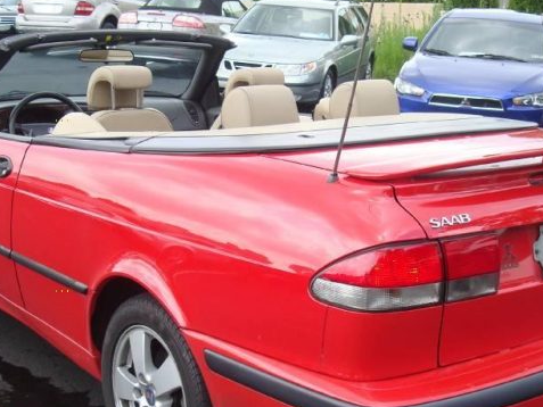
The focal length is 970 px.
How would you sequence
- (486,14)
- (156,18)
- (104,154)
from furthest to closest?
1. (156,18)
2. (486,14)
3. (104,154)

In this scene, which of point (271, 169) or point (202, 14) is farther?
point (202, 14)

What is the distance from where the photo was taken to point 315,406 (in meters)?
2.56

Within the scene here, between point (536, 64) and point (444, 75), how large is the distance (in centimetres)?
146

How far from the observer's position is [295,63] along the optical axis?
13.0 m

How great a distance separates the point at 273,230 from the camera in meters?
2.75

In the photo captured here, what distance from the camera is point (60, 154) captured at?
3717mm

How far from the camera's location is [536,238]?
285cm

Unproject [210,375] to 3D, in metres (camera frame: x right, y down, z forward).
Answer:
(-0.18, 0.51, 2.87)

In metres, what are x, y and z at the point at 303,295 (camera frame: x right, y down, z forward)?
(0.09, 0.25, 2.62)

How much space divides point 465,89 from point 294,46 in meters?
3.75

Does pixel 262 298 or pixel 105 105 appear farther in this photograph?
pixel 105 105

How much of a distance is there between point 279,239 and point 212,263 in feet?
0.86

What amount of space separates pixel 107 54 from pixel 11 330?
144 cm

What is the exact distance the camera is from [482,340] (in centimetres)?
273

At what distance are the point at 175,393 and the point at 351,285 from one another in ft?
2.96

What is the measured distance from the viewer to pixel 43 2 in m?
21.7

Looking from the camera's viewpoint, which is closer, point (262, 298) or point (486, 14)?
point (262, 298)

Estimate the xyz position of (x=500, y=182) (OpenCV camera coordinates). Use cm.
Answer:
(66, -6, 282)

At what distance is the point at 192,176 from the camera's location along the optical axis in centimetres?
311

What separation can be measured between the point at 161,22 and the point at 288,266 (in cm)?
1406

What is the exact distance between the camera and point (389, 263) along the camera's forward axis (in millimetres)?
2546

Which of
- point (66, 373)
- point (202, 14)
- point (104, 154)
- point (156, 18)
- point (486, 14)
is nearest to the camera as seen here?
point (104, 154)
